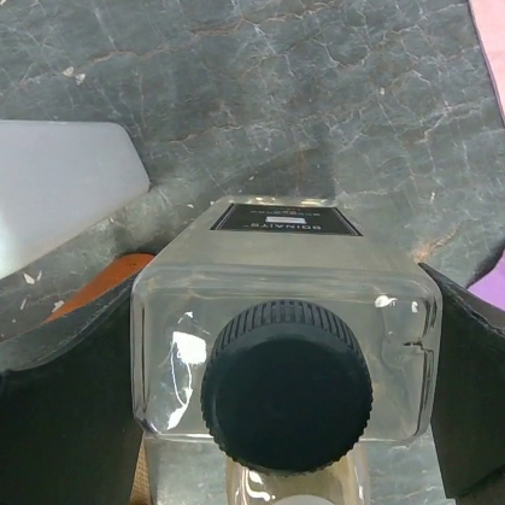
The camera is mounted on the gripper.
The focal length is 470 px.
Input: How far does the hand need to go straight ahead to be even with the white container @ column 1, row 192 in cm?
Output: 0.7 cm.
Input: Hey, is the dark cap @ column 286, row 382 within 10 cm of your fingertips right now?
Output: Yes.
Input: is the white container @ column 1, row 192 left of the jaws
Output: Yes.
